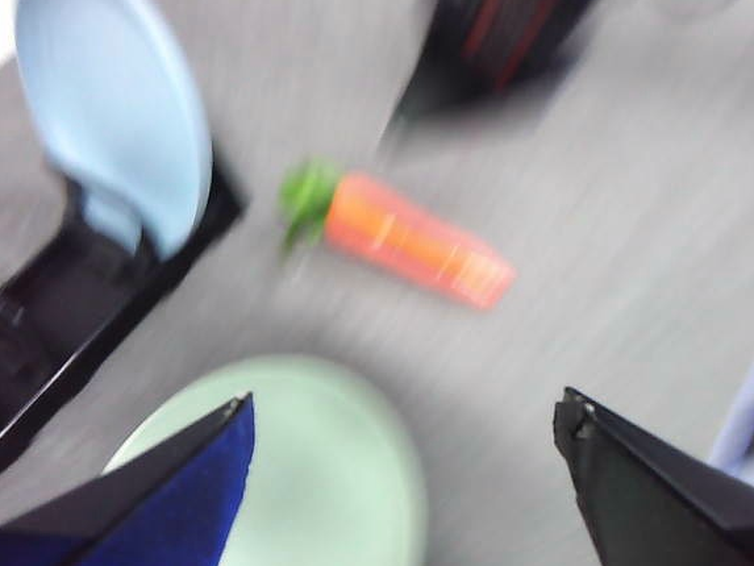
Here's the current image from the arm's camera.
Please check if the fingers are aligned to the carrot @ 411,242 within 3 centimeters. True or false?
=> false
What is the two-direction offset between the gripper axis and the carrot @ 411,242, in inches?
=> 0.1 inches right, then 1.7 inches down
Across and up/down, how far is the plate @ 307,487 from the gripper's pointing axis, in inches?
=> 2.4 inches left, then 6.5 inches down
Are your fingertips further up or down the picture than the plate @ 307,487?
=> up
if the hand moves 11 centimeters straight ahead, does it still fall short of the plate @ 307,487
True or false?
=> true
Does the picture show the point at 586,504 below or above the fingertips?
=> below
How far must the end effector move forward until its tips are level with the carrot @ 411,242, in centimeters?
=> 28.3 centimeters
